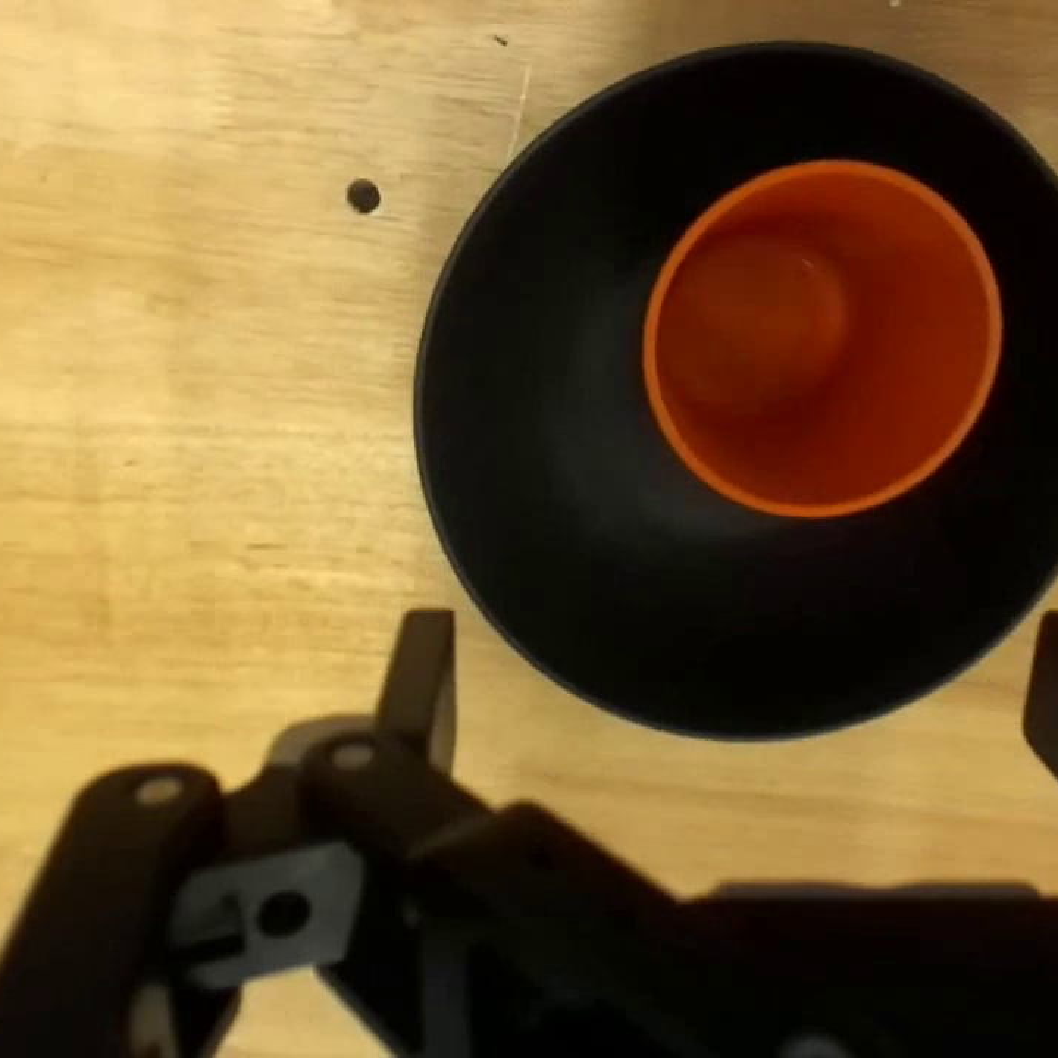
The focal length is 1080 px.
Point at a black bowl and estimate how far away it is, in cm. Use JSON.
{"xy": [736, 622], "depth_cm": 32.0}
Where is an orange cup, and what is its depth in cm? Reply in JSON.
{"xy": [820, 335], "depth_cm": 32.1}
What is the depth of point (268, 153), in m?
0.312
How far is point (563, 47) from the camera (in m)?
0.303
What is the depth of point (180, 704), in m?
0.356
